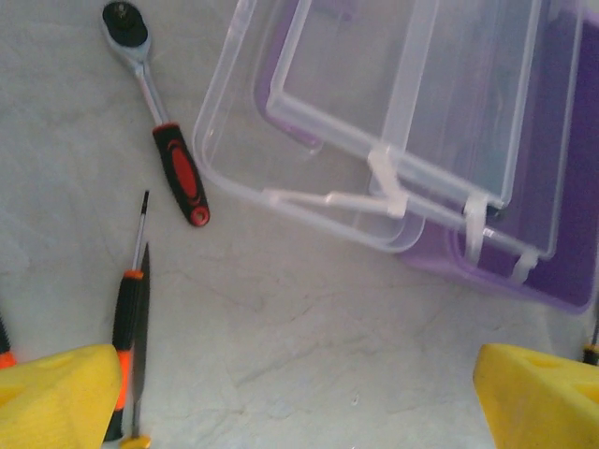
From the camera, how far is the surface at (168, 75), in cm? The depth is 24.7 cm.
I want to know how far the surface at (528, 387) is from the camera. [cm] That's 7.4 cm.
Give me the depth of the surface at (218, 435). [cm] The camera is 23.7 cm from the surface at (218, 435).
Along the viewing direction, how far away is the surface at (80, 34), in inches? 9.0 in or so.
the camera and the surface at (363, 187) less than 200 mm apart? No.
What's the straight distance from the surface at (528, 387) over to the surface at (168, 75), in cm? approx 25.7 cm
